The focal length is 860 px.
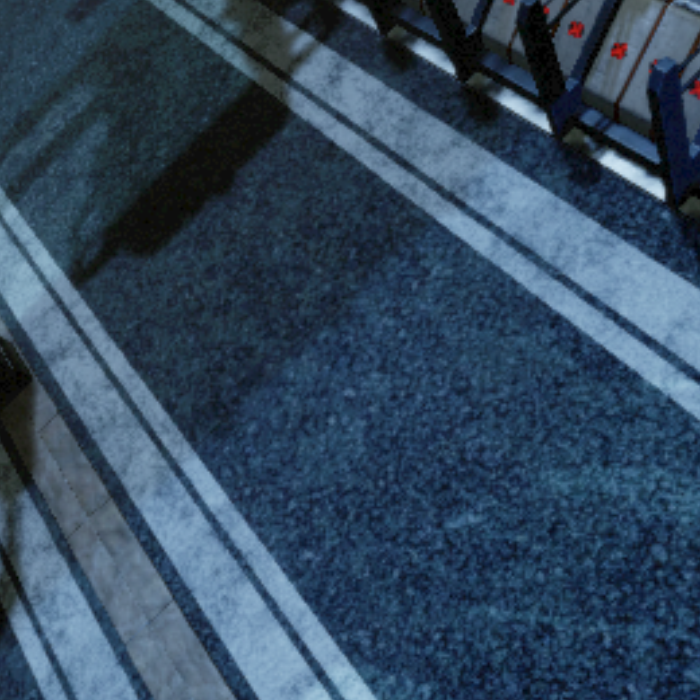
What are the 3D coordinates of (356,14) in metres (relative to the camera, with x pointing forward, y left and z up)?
(8.98, -0.05, 3.24)

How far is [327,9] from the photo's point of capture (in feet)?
30.5

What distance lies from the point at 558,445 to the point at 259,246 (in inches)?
138

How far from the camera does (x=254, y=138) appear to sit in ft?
29.0

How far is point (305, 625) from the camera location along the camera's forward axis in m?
6.06

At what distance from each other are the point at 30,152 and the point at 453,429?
680 centimetres

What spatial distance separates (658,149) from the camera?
5990 millimetres

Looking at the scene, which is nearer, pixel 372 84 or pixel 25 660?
pixel 25 660

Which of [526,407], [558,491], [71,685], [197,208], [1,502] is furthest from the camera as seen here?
[197,208]

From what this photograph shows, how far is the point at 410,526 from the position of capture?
6100 mm

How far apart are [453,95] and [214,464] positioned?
386 cm

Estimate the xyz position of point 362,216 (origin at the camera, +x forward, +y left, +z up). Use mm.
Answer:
(7724, -93, 1119)

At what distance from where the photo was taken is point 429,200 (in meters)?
7.48

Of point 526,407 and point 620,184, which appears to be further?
point 620,184

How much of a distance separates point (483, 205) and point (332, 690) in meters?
3.98

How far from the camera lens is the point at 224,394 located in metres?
7.43

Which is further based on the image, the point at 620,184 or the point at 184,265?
the point at 184,265

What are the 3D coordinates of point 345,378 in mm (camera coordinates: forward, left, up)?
(6967, 42, -259)

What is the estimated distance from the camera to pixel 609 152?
690cm

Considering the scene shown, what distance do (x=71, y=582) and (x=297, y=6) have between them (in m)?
6.30

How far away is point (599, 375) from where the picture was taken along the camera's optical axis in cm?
607

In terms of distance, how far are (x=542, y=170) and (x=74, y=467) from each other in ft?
15.7

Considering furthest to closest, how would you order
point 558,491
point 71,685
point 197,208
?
point 197,208 → point 71,685 → point 558,491
